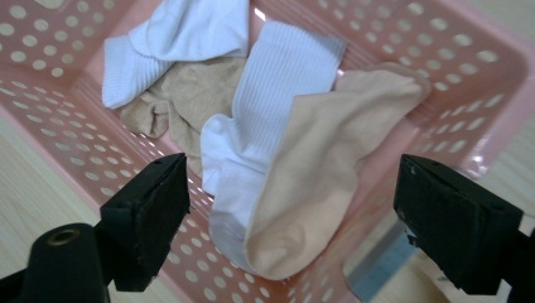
The longest side of the beige sock at pixel <345, 119> is approximately 17 centimetres.
